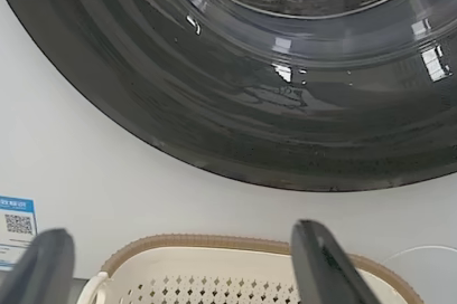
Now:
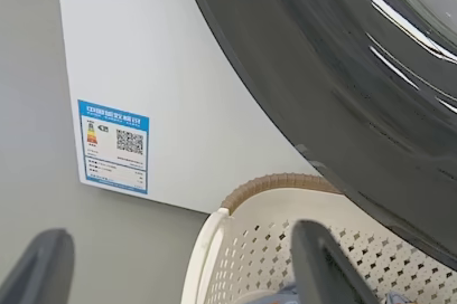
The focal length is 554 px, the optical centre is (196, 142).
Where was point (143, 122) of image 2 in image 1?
[28, 204]
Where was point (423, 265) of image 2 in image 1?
[289, 299]
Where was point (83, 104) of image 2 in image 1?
out of view
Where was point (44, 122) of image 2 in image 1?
out of view
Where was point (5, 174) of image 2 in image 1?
out of view
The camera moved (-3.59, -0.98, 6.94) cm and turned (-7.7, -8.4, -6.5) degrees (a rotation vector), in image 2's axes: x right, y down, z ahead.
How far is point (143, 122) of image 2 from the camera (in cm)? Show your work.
In image 1: (28, 204)
Lens distortion: small
Without the rotation = (28, 204) rotated by (7.7, 8.4, 6.5) degrees = (112, 114)
Shift in x = 112 - 143 = -31 px
Pixels from centre = 112 - 196 = -84 px
Depth = (focal length * move right - pixels from centre * move ahead) / shift = (554 * (-3.59) - (-84) * 6.94) / (-31) = (-1988.86 - (-582.96)) / (-31) = -1405.9 / (-31) = 45.4 cm
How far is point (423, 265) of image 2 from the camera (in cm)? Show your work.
In image 1: (289, 299)
Lens distortion: small
Without the rotation = (289, 299) rotated by (7.7, 8.4, 6.5) degrees = (356, 239)
Shift in x = 356 - 423 = -67 px
Pixels from centre = 356 - 196 = 160 px
Depth = (focal length * move right - pixels from centre * move ahead) / shift = (554 * (-3.59) - 160 * 6.94) / (-67) = (-1988.86 - 1110.4) / (-67) = -3099.26 / (-67) = 46.3 cm
